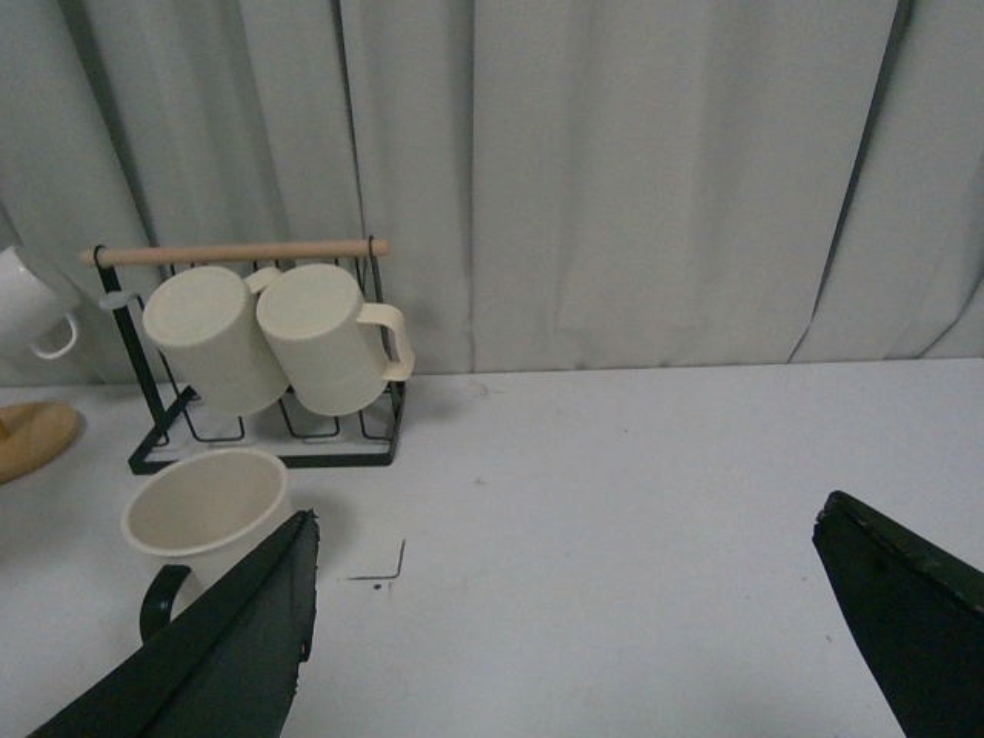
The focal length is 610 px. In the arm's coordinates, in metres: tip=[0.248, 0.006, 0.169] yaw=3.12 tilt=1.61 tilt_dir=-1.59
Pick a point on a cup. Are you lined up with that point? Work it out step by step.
Cup: at (208, 500)
Going straight down, the gripper lands: below the picture
Offset right in the picture ~ -0.204 m
Offset up in the picture ~ 0.241 m
Picture right, in the arm's axes = (cos(yaw), sin(yaw)) = (cos(3.12), sin(3.12)) = (-1.000, 0.022)
Picture up, in the arm's axes = (-sin(yaw), cos(yaw)) = (-0.022, -1.000)
Move = offset right * picture right + offset up * picture up = -0.204 * (-1.000, 0.022) + 0.241 * (-0.022, -1.000) = (0.199, -0.245) m
Target = tip + move = (0.248, 0.006) + (0.199, -0.245) = (0.447, -0.239) m
Distance to move = sqrt(0.199**2 + (-0.245)**2) = 0.316 m
Lined up (within 0.02 m)? 0.316 >= 0.02, so no
